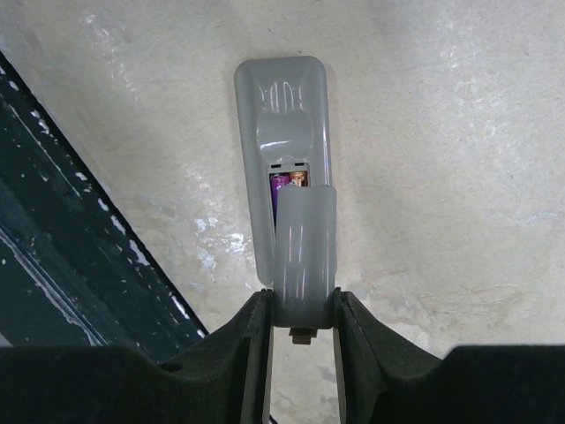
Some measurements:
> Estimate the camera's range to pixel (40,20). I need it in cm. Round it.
Roughly 21 cm from the viewpoint.
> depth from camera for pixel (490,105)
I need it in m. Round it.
Roughly 0.22 m.
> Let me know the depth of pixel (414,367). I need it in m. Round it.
Around 0.04 m.
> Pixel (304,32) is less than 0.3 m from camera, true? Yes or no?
yes
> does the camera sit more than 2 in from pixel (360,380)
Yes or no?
yes
